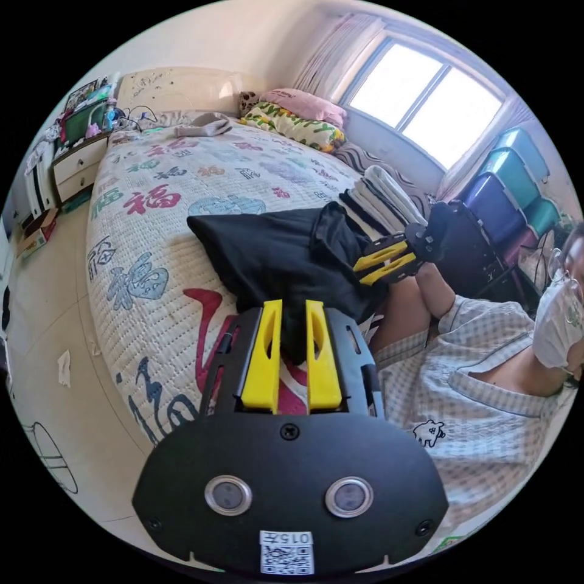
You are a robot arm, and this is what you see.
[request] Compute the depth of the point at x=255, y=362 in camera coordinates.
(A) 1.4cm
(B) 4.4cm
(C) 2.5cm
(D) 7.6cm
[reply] (D) 7.6cm
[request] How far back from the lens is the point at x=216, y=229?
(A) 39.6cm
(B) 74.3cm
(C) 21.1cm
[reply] (C) 21.1cm
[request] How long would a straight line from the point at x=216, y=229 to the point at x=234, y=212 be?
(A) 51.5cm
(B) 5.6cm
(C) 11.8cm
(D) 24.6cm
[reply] (C) 11.8cm
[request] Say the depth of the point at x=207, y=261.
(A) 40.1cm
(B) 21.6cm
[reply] (B) 21.6cm
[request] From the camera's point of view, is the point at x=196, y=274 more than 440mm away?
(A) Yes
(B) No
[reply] (B) No
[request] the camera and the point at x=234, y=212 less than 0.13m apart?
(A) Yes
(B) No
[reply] (B) No
